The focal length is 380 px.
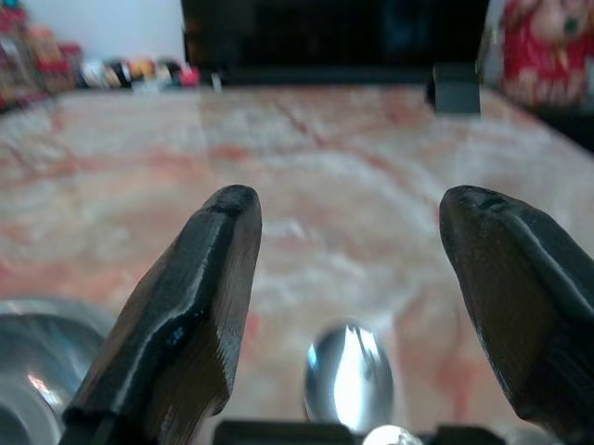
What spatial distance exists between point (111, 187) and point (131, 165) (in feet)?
0.19

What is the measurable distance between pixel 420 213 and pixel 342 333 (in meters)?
0.17

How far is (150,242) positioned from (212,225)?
0.802 ft

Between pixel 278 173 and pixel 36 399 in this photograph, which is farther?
pixel 278 173

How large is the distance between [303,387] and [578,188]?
0.34 meters

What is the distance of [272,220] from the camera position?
31.9 cm

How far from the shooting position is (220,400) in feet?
0.23

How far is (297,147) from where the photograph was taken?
0.47 metres

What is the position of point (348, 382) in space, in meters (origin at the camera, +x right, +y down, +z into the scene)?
(0.023, 0.072, 0.166)

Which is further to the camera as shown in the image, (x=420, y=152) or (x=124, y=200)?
(x=420, y=152)

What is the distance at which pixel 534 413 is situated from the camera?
65 millimetres

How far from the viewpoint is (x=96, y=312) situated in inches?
6.61

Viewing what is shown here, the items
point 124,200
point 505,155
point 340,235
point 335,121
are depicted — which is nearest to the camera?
point 340,235

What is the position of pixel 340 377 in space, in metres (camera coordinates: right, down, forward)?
(0.019, 0.071, 0.168)

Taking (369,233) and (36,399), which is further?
(369,233)

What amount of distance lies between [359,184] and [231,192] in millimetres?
299

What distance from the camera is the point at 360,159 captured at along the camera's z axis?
429mm

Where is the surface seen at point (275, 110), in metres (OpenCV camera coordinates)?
(-0.036, -0.182, 0.628)

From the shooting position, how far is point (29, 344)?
0.16m

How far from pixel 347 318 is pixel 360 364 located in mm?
48

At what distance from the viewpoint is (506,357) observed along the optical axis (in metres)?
0.07

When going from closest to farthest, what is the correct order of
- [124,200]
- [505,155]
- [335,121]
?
[124,200]
[505,155]
[335,121]

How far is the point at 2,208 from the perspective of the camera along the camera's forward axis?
35.1cm
